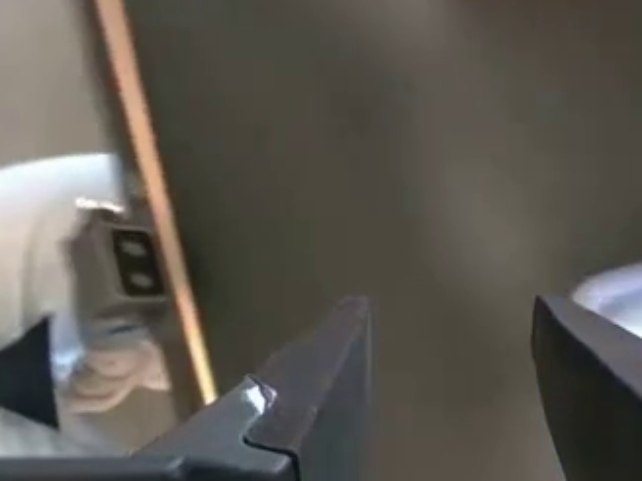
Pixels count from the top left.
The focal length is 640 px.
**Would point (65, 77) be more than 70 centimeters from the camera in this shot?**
Yep.

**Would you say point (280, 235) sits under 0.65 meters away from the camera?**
Yep.

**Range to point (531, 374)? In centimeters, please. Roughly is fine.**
Roughly 31 centimeters.

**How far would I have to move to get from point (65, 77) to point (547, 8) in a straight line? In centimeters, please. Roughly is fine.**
Somewhere around 142 centimeters.

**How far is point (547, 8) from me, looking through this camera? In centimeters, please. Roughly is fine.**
Around 32 centimeters.

